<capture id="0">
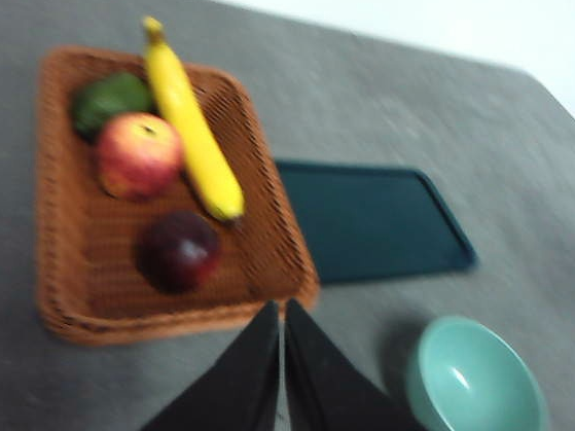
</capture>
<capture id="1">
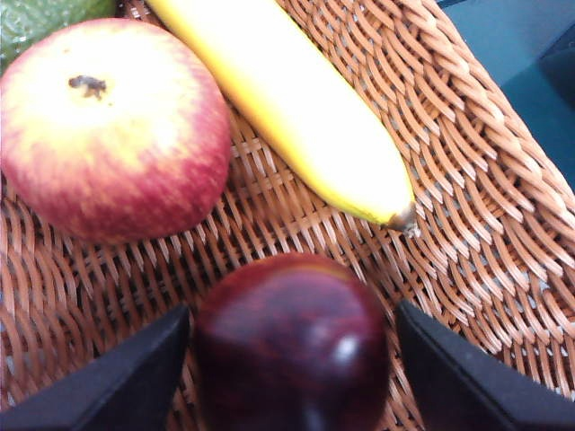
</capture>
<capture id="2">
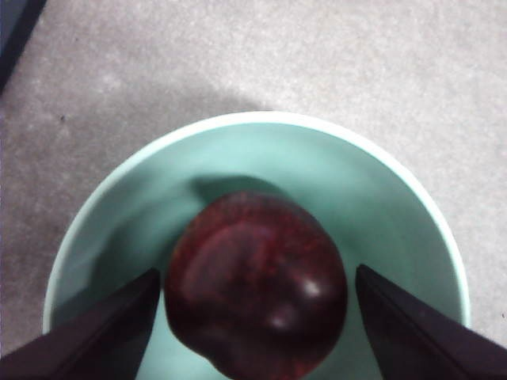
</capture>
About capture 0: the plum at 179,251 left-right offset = left by 7.5 cm
